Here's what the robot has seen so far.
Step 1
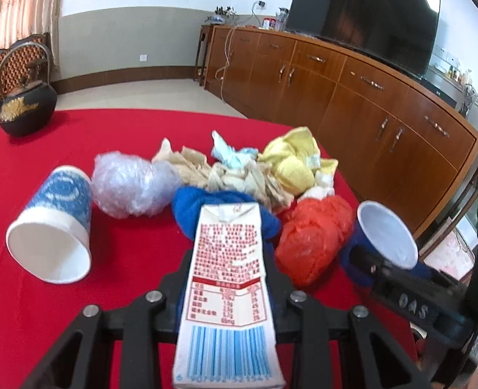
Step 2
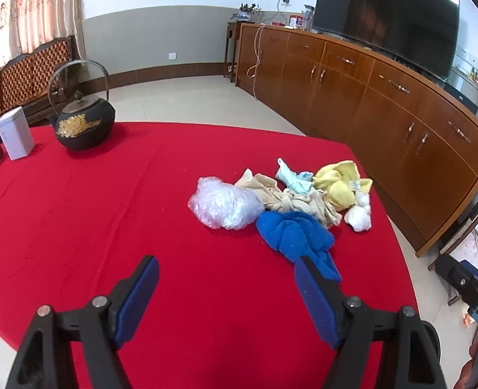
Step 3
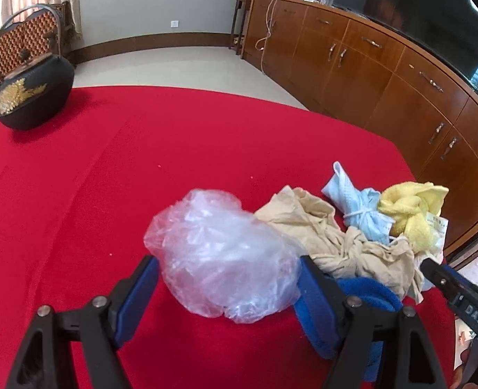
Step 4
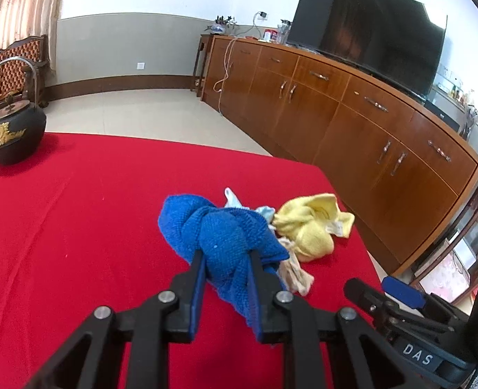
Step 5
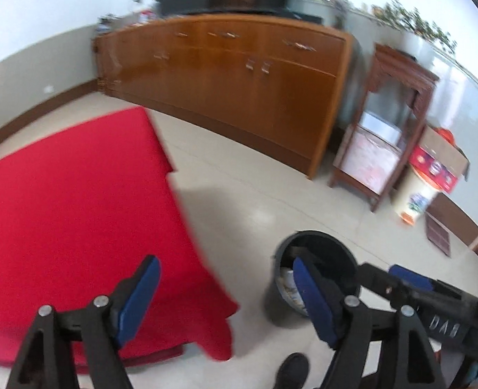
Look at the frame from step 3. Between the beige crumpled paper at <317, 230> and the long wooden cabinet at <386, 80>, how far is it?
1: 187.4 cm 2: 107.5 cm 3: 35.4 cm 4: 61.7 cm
2

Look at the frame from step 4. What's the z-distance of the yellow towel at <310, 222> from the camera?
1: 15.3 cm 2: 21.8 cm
2

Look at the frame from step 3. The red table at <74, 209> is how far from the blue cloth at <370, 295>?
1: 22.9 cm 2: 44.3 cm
1

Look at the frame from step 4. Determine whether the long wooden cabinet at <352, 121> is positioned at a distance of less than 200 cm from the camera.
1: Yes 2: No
1

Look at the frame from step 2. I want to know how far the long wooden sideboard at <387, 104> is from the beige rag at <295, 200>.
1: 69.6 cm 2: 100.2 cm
2

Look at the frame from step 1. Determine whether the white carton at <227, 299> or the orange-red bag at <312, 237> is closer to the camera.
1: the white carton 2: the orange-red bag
1

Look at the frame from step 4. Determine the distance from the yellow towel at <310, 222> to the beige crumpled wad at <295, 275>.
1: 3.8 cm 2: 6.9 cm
2

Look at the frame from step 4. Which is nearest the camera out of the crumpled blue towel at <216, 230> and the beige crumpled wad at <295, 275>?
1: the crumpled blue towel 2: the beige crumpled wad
1

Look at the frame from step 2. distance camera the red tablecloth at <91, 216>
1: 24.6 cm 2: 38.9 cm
1

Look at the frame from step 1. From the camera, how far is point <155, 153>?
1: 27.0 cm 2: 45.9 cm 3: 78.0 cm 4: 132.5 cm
1

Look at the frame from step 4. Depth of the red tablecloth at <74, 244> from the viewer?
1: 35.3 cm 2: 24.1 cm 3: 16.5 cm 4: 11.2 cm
3

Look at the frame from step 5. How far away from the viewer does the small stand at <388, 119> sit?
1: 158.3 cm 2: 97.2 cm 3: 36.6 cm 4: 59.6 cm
2

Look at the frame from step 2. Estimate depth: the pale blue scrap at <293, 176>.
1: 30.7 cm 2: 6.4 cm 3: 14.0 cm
1

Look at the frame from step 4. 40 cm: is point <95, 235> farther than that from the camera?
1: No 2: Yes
1

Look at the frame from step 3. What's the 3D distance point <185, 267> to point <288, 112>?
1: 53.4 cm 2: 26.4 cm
2

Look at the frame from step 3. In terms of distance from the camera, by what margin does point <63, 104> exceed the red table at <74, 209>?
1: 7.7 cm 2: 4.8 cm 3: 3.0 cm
1

